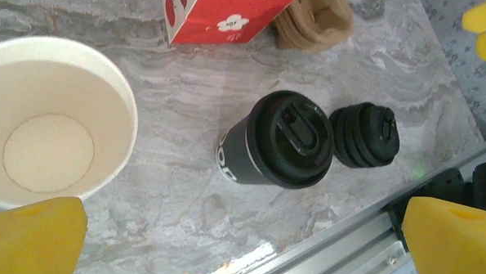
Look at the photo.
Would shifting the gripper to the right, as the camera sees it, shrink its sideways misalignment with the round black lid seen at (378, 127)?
yes
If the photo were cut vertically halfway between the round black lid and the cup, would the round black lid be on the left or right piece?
right
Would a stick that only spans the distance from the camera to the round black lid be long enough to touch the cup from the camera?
yes
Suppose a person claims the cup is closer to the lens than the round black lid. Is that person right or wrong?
right
